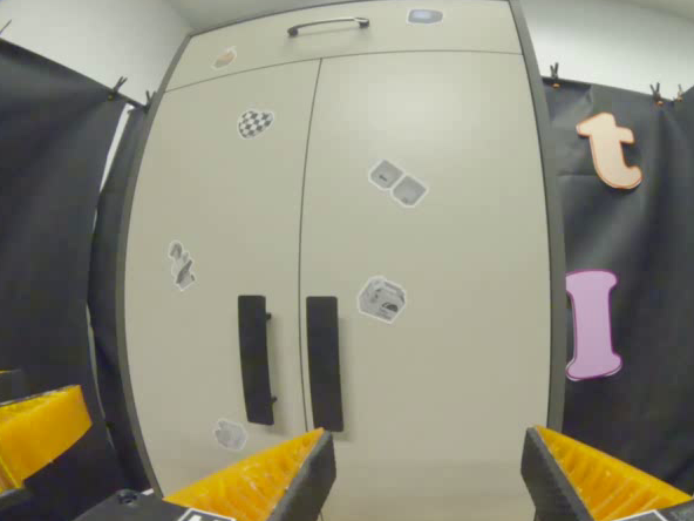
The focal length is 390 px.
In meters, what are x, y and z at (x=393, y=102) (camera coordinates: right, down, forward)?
(0.046, -0.214, 0.412)

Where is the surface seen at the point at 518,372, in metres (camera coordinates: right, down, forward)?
(0.169, 0.128, 0.331)

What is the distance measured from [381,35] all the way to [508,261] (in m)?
0.393

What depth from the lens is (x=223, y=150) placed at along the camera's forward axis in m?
0.445

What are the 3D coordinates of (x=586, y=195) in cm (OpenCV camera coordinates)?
(72.7, -24.8, 97.7)

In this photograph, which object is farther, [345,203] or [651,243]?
[651,243]

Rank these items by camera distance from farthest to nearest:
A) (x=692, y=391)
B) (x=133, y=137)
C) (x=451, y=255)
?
(x=133, y=137)
(x=692, y=391)
(x=451, y=255)

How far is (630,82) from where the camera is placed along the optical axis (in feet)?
3.212

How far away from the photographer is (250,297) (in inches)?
15.26

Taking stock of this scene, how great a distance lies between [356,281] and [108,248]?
3.798 feet

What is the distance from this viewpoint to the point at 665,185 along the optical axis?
0.910 meters

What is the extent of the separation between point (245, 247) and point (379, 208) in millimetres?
156

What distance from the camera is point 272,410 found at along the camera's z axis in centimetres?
37.9

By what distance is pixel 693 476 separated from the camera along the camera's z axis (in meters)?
0.713

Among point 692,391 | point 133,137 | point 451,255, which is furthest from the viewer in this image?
point 133,137

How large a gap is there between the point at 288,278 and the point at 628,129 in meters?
1.287

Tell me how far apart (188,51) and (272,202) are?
391 mm

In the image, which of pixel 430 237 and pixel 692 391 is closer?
pixel 430 237

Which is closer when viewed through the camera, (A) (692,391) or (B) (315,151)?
(B) (315,151)

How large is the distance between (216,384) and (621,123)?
1.424 m

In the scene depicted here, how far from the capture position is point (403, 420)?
1.146 ft

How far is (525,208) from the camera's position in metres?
0.356

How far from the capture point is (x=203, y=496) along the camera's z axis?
86 mm
